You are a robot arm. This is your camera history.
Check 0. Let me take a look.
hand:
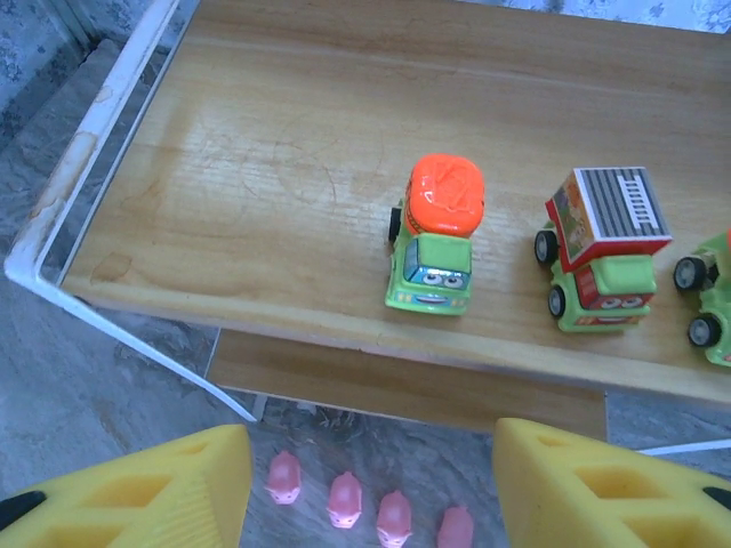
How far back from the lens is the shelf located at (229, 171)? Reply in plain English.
Around 0.191 metres.
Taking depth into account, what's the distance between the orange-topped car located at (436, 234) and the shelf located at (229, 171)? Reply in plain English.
About 0.098 metres, straight-line.
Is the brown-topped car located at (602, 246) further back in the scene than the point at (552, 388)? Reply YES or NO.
NO.
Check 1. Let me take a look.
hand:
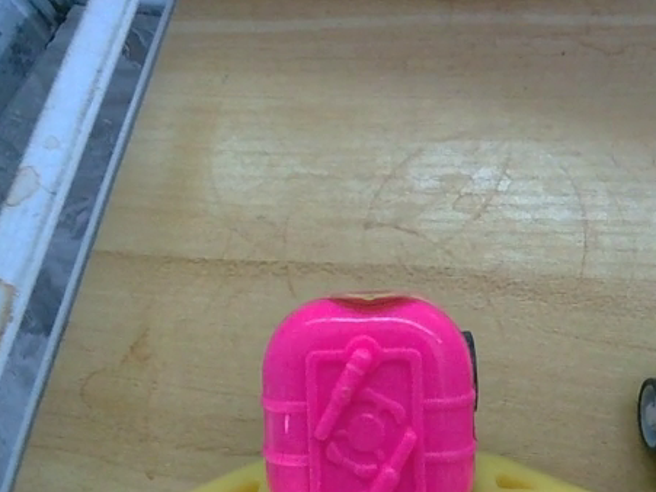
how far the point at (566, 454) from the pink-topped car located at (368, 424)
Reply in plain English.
The distance is about 0.055 metres.
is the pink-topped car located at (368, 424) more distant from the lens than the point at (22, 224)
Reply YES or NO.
NO.
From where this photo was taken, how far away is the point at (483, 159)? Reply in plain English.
Roughly 0.128 metres.
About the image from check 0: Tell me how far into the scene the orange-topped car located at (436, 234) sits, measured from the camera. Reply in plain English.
About 0.146 metres.
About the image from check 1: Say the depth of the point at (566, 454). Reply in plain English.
Roughly 0.099 metres.
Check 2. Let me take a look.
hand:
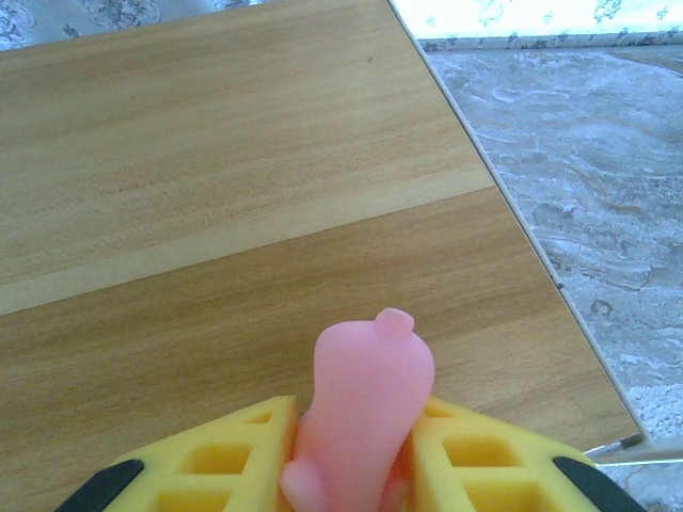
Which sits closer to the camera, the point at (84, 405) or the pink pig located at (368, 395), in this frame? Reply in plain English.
That would be the pink pig located at (368, 395).
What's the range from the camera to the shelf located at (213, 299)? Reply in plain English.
Estimated at 0.118 metres.
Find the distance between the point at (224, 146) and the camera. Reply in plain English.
It's 0.144 metres away.
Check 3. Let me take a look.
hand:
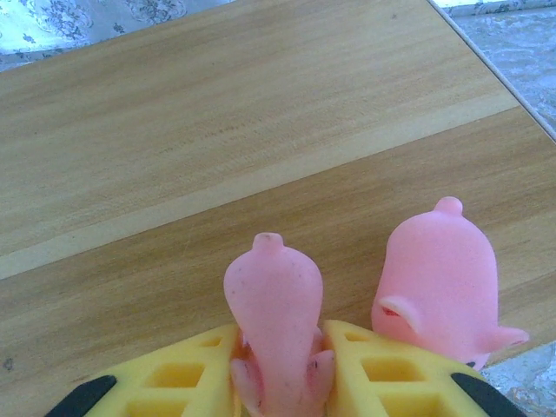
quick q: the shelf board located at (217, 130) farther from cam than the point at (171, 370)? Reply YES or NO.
YES.
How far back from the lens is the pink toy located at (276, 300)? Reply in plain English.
About 0.083 metres from the camera.
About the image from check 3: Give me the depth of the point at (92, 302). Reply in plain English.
The point at (92, 302) sits about 0.116 metres away.
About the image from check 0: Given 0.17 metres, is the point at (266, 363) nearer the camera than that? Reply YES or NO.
NO.
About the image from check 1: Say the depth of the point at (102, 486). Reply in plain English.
Estimated at 0.113 metres.
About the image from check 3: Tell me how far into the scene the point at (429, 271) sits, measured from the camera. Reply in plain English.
About 0.084 metres from the camera.
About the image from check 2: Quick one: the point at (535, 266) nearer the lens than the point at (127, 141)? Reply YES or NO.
YES.
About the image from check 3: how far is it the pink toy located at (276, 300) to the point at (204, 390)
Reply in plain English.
Close to 0.029 metres.
